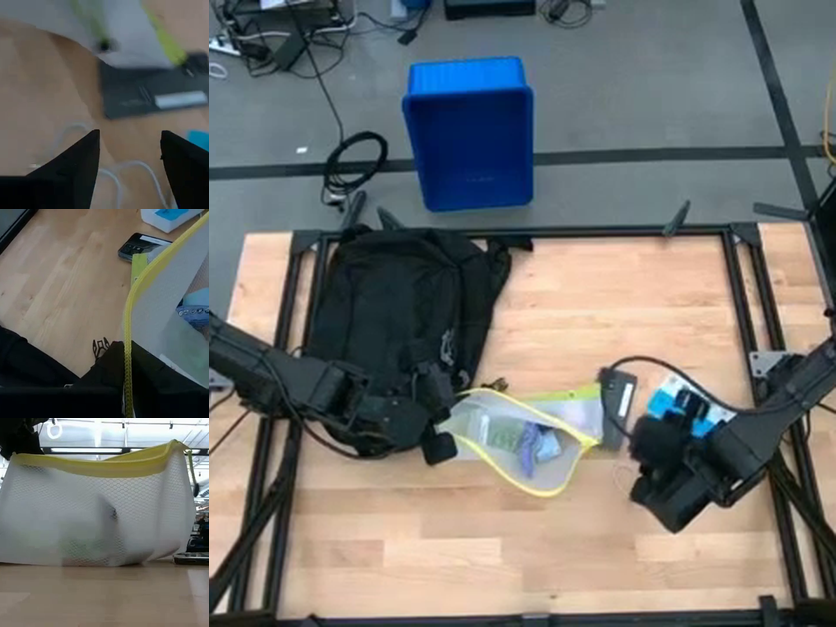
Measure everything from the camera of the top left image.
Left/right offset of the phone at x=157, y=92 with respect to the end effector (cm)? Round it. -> right 5 cm
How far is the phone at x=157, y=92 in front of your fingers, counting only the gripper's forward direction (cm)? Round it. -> 13 cm
